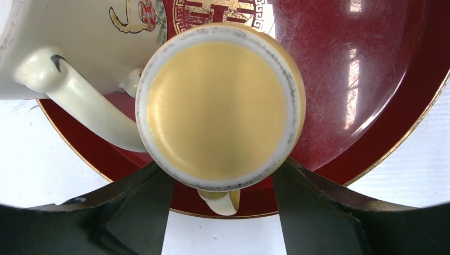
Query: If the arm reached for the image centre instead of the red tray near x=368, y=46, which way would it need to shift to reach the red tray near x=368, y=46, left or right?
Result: right
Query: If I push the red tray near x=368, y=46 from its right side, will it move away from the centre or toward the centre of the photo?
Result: toward the centre
